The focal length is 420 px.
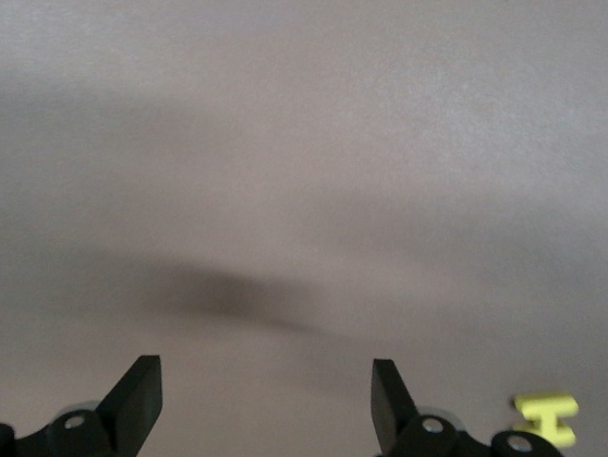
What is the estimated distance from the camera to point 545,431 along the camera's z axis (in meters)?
0.242

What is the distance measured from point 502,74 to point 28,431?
1.016 ft

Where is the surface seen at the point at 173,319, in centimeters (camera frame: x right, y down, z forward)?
(-6.8, 4.7, 21.9)

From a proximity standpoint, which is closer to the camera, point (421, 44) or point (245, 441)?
point (421, 44)

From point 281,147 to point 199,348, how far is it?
11.4cm

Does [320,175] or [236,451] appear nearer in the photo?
[320,175]

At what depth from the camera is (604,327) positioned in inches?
9.40

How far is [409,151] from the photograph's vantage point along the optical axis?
20.7 cm

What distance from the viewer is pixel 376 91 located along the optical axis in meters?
0.199

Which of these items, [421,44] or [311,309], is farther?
[311,309]

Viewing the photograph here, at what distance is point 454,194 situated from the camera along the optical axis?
21.4 centimetres

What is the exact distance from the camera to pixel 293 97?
197mm

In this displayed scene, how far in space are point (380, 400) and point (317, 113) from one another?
0.128m

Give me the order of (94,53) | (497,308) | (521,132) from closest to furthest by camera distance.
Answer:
(94,53), (521,132), (497,308)

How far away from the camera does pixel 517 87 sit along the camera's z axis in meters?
0.203

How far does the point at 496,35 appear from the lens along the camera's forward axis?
0.197 metres

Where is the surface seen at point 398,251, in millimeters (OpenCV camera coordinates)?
(48, 12, 219)

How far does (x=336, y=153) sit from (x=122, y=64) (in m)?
0.106

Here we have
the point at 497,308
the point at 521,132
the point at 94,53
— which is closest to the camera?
the point at 94,53

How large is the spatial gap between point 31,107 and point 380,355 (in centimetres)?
21.4

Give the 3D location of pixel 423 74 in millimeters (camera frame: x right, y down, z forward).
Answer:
(56, -72, 199)

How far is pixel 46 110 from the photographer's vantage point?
7.48 inches

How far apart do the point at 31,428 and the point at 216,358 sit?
11.1cm
